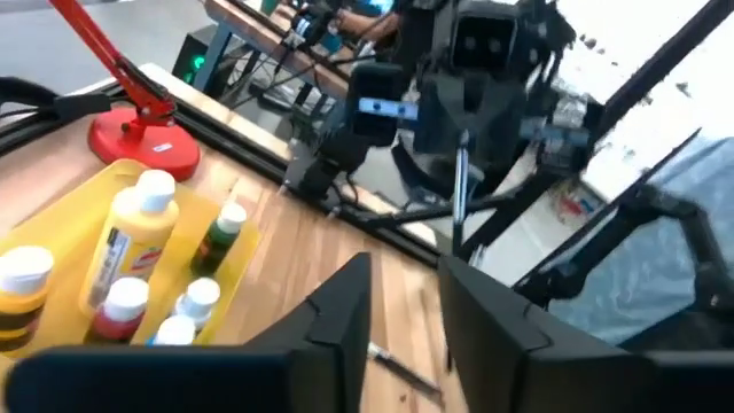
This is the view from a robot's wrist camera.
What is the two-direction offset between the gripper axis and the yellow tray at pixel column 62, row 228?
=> Left by 32.1cm, down by 9.0cm.
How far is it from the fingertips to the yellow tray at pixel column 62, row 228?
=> Approximately 41.4cm.
